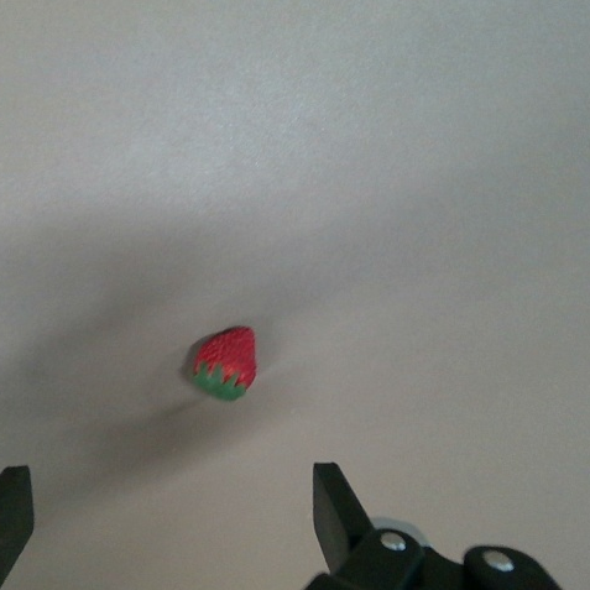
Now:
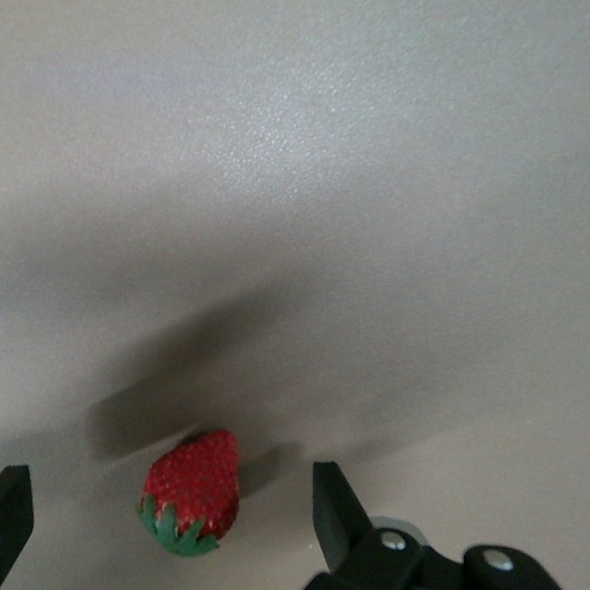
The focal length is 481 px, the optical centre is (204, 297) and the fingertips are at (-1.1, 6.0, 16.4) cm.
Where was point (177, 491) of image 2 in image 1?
[222, 358]
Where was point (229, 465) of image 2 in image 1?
[252, 346]
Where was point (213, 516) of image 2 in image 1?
[244, 372]
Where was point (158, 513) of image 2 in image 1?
[210, 371]
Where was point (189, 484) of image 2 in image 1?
[229, 354]
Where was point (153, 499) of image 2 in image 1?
[206, 363]
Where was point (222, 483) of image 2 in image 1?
[248, 355]
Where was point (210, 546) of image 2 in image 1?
[241, 391]
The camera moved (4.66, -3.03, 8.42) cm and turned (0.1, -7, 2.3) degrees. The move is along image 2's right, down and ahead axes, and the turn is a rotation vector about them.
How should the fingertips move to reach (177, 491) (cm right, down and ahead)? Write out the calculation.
Same point in image 1: (222, 358)
Lens distortion: small
With the camera's turn undone = (222, 358) rotated by (-0.1, 7, -2.3) degrees = (284, 358)
Parallax in y = 358 − 491 = -133 px
Pixels from centre = 358 − 297 = 61 px
Depth = (focal length × move down − pixels from centre × move ahead) / parallax = (481 × (-3.03) − 61 × 8.42) / (-133) = (-1457.43 − 513.62) / (-133) = -1971.05 / (-133) = 14.8 cm
Right of the camera = (x − centre x) × depth / focal length = (177 − 204) × 14.8 / 481 = -0.8 cm
Down from the camera = (y − centre y) × depth / focal length = (491 − 297) × 14.8 / 481 = 6.0 cm
From the fingertips = (right, down, depth) − fingertips = (-0.8, 6.0, 14.8) − (-1.1, 6.0, 16.4) = (0.3, 0.0, -1.6) cm
Between the fingers? yes
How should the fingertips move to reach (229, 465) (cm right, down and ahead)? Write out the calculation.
Same point in image 1: (252, 346)
Lens distortion: small
With the camera's turn undone = (252, 346) rotated by (-0.1, 7, -2.3) degrees = (314, 345)
Parallax in y = 345 − 465 = -120 px
Pixels from centre = 345 − 297 = 48 px
Depth = (focal length × move down − pixels from centre × move ahead) / parallax = (481 × (-3.03) − 48 × 8.42) / (-120) = (-1457.43 − 404.16) / (-120) = -1861.59 / (-120) = 15.5 cm
Right of the camera = (x − centre x) × depth / focal length = (229 − 204) × 15.5 / 481 = 0.8 cm
Down from the camera = (y − centre y) × depth / focal length = (465 − 297) × 15.5 / 481 = 5.4 cm
From the fingertips = (right, down, depth) − fingertips = (0.8, 5.4, 15.5) − (-1.1, 6.0, 16.4) = (1.9, -0.6, -0.9) cm
Between the fingers? yes
